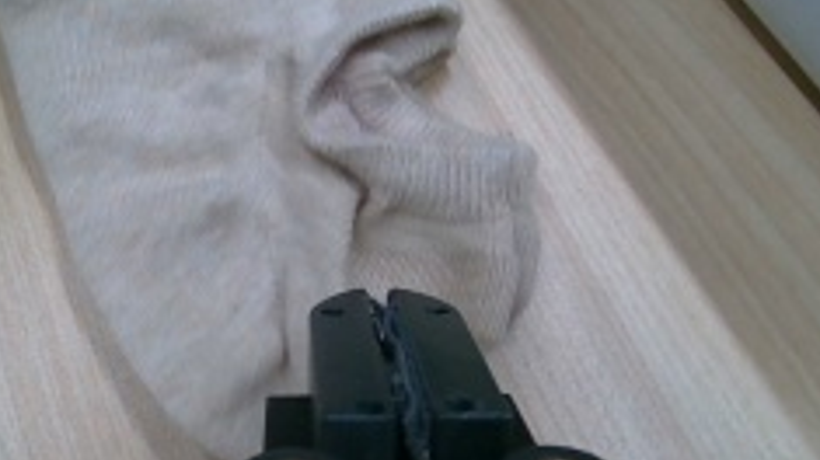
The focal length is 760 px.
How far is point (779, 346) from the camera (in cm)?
13.5
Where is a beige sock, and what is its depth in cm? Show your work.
Location: (228, 12)
Edge pixels: (52, 187), (453, 7)
Span in the image = sqrt((453 - 52)^2 + (187 - 7)^2) = 440 px
Actual span ≈ 8.3 cm
Distance = focal length * actual span / span in the image = 760 * 8.3 / 440 = 14.3 cm
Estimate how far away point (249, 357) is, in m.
0.118
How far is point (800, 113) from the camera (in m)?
0.153
